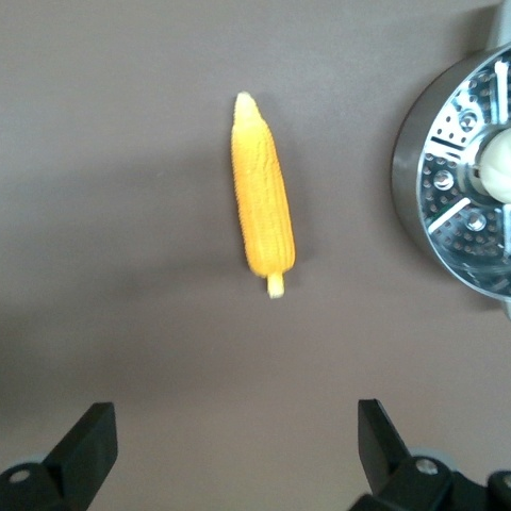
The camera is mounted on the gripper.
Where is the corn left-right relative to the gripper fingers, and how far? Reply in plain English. Best guess: 7 mm right.
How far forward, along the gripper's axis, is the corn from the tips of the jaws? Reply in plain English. Roughly 258 mm.
